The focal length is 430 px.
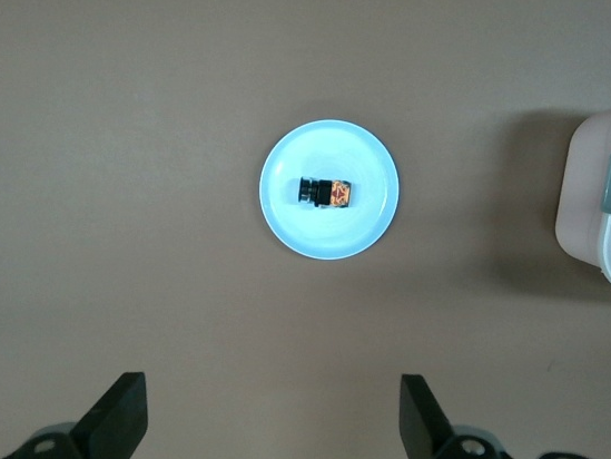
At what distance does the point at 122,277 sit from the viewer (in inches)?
24.19

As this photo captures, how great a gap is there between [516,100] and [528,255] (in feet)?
0.700

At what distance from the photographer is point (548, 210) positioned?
0.599 meters

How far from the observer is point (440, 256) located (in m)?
0.608

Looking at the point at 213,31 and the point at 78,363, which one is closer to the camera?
the point at 213,31

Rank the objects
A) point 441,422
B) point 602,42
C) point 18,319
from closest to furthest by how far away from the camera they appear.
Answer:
point 441,422 → point 602,42 → point 18,319

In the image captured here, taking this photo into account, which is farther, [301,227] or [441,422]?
[301,227]

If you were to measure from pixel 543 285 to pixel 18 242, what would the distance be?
753mm

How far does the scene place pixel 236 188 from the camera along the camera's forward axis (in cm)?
59.9

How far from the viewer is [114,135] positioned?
592mm

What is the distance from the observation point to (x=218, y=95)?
23.02 inches

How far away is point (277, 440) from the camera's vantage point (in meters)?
0.641

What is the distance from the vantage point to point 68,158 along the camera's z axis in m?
0.596

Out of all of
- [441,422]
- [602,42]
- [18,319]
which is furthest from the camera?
[18,319]

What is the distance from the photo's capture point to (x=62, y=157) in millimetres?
596

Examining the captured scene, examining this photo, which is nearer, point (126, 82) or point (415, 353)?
point (126, 82)

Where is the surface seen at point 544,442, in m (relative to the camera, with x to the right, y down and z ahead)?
(0.357, 0.318, 0.639)

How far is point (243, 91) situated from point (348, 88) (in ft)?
0.468

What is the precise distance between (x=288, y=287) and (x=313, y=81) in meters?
0.286

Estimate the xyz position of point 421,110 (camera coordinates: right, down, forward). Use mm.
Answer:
(156, -160, 585)

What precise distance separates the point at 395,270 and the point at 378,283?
0.030m

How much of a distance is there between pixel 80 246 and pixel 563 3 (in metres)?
0.735

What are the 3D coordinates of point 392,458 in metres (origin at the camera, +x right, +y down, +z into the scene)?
(0.130, 0.344, 0.643)
